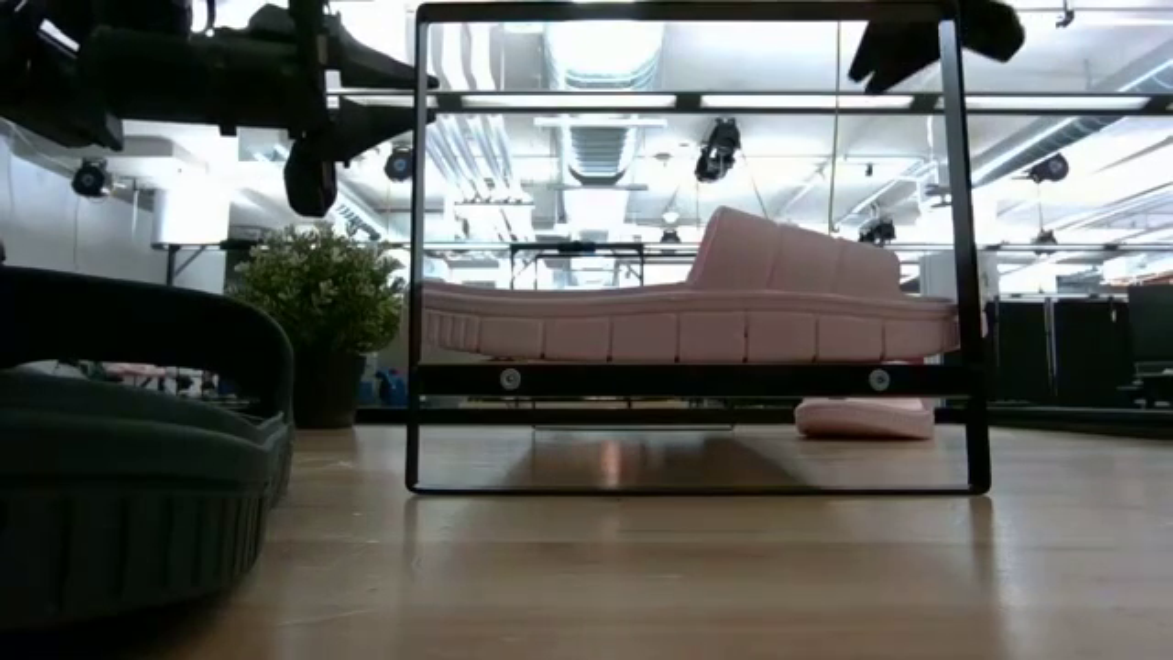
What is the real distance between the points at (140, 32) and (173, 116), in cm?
4.9
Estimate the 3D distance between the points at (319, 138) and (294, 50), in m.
0.06
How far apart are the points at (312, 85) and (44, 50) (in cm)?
14.7
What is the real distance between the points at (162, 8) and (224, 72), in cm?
6.6
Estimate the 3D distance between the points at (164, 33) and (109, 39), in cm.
2.9
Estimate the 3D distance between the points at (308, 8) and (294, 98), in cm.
6.1
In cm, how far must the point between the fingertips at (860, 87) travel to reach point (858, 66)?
2.0
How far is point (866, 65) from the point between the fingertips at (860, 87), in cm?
2.3
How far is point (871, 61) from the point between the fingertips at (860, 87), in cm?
2.6
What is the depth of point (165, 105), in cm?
37.7
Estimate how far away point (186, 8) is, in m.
0.40
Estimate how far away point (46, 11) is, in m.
0.35
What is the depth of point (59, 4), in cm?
36.1
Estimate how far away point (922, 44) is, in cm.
44.1
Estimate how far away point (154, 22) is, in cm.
39.0
